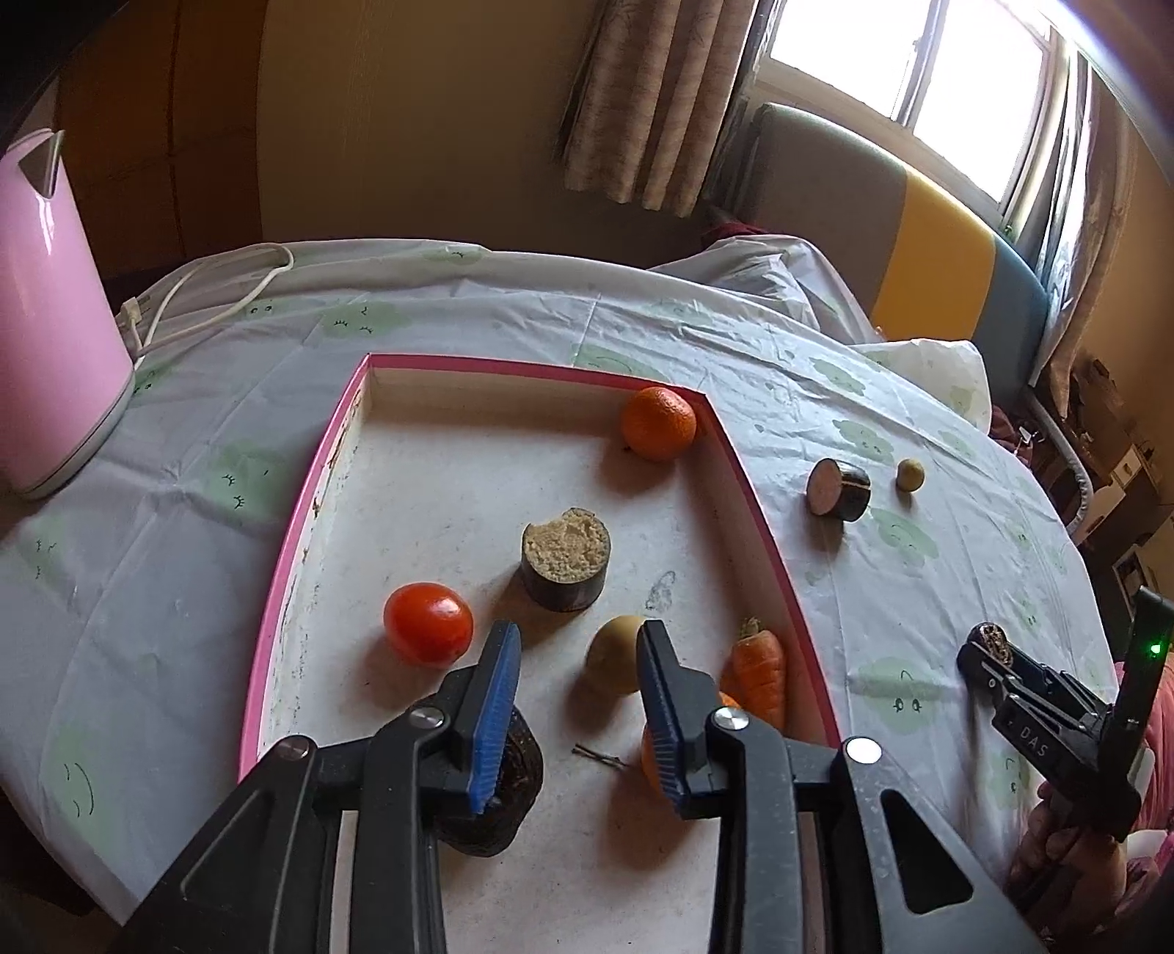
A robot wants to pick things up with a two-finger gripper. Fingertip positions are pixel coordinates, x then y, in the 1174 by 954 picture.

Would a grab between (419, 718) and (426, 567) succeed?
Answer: Yes

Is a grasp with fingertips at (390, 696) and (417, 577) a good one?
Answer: Yes

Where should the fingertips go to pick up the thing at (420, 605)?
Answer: [[360, 653], [502, 622]]

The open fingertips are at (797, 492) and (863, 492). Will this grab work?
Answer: Yes

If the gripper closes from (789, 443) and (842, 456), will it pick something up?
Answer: No

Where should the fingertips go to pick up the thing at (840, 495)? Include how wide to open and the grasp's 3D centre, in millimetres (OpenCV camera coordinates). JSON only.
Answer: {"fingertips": [[794, 451], [866, 544]], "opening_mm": 75, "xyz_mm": [150, -10, 239]}

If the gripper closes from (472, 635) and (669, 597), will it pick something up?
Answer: No

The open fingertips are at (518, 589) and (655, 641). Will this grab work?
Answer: No

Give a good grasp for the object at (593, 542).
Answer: [[494, 551], [628, 593]]

